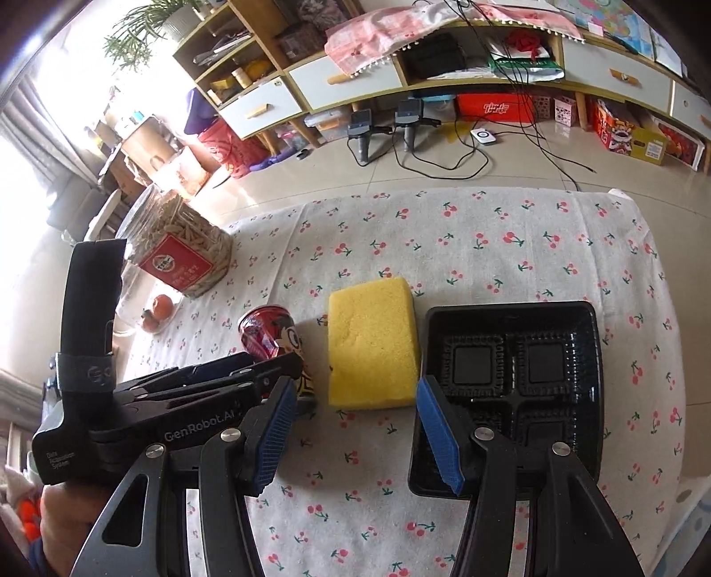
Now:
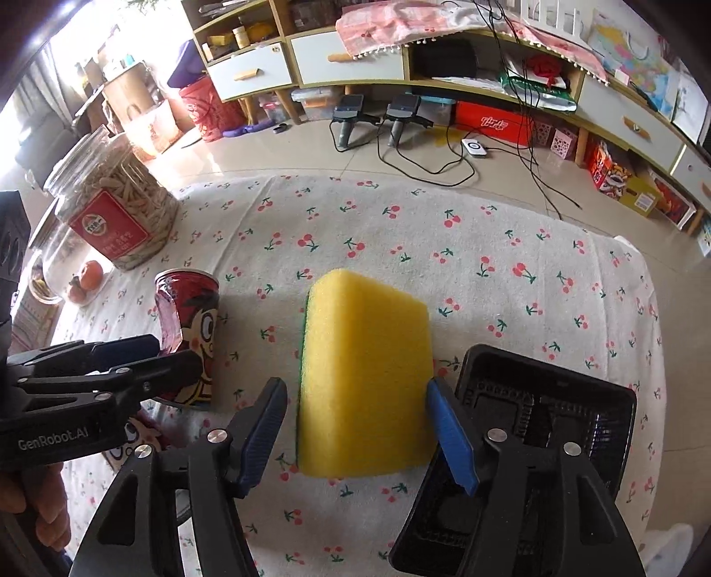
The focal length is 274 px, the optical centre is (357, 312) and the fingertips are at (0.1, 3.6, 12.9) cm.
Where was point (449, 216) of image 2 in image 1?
[447, 208]
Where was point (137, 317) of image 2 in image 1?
[213, 331]
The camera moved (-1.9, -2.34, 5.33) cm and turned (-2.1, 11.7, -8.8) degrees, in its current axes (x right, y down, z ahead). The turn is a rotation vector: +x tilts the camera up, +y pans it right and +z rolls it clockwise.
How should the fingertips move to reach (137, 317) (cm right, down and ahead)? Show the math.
Match in image 1: (213, 331)
Lens distortion: too large to triangulate
Depth by eye ~ 19.2 cm
Right of the camera ~ -20.2 cm
Down from the camera ~ 0.5 cm
Offset = (right, down, depth) - fingertips = (-20.2, 0.5, 19.2) - (0.1, 3.6, 12.9) = (-20.3, -3.1, 6.3) cm
Between the fingers? no
